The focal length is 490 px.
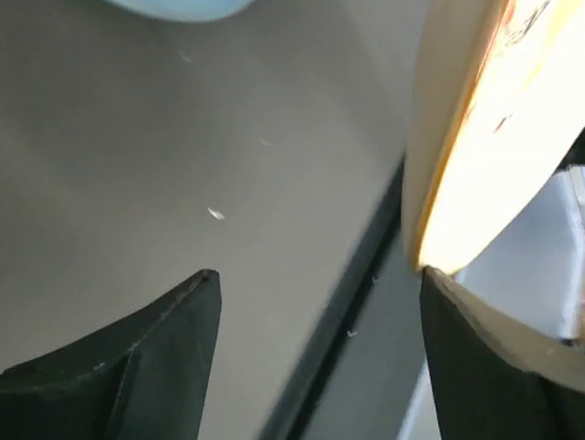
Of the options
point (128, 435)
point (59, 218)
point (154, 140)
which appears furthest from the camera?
point (154, 140)

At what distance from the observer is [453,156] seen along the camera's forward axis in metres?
0.126

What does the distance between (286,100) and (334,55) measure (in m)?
0.070

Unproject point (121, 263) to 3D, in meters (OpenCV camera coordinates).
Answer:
(-0.084, 0.021, 0.243)

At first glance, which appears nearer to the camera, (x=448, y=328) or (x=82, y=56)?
(x=448, y=328)

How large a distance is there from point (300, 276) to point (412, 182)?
0.208m

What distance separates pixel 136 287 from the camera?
249 millimetres

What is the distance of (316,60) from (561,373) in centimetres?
31.9

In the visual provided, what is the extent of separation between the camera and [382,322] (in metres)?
0.411

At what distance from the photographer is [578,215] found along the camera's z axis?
0.920 metres

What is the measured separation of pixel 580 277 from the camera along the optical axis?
93.1 cm

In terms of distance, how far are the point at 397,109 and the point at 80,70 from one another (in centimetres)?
28.8

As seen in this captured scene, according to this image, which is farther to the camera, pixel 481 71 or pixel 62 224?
pixel 62 224

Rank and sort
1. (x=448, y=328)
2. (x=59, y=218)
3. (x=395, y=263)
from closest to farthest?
(x=448, y=328) < (x=59, y=218) < (x=395, y=263)

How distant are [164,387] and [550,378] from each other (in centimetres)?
7.2

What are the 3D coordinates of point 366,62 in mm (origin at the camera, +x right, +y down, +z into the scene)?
(62, -131, 403)

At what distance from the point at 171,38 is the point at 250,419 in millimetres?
230

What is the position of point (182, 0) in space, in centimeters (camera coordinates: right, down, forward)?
(-5.9, -11.7, 26.1)

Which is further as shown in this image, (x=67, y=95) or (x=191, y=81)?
(x=191, y=81)

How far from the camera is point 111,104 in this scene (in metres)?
0.239

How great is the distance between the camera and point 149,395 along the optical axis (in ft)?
0.302

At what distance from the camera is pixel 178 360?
10.9cm

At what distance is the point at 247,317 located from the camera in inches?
11.93
